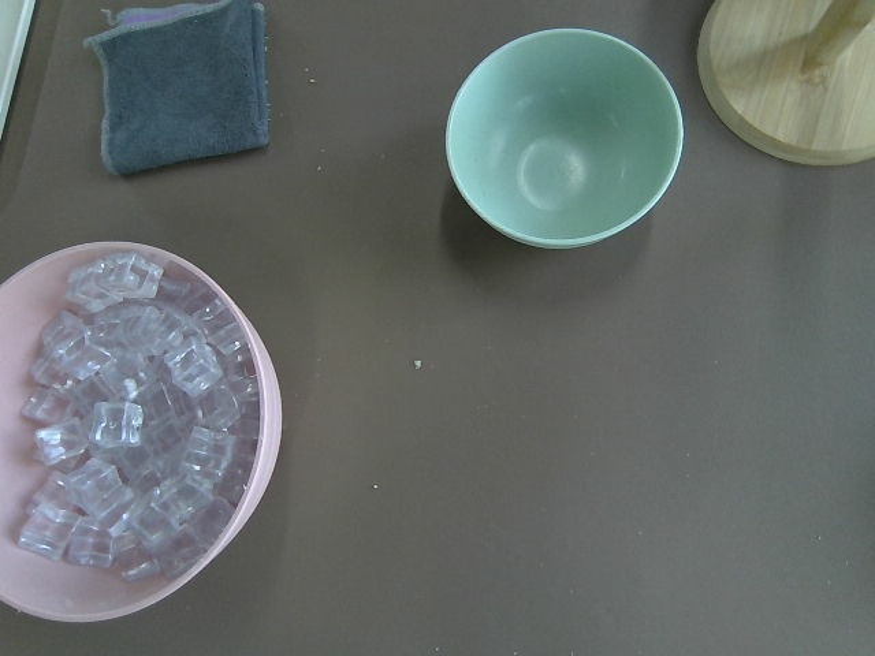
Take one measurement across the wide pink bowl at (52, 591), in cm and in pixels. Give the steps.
Real size ~ 18.7 cm
Opposite edges: (140, 245), (140, 608)
Size in pixels = 608 - 245 = 363 px
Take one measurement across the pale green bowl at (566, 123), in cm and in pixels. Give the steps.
Real size ~ 13.2 cm
Opposite edges: (486, 59), (642, 214)
Size in pixels = sqrt((642 - 486)**2 + (214 - 59)**2) = 220 px
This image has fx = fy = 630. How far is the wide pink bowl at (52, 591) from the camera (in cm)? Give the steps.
Depth = focal length * real size / size in pixels = 630 * 18.7 / 363 = 32.5 cm
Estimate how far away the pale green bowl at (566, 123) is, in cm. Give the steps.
Depth = focal length * real size / size in pixels = 630 * 13.2 / 220 = 37.8 cm
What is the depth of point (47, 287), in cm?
36.9
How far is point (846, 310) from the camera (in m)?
0.379
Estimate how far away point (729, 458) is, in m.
0.374
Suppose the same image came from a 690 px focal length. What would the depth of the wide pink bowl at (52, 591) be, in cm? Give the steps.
Depth = focal length * real size / size in pixels = 690 * 18.7 / 363 = 35.5 cm
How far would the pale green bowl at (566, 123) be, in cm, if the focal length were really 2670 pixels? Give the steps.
Depth = focal length * real size / size in pixels = 2670 * 13.2 / 220 = 160.2 cm
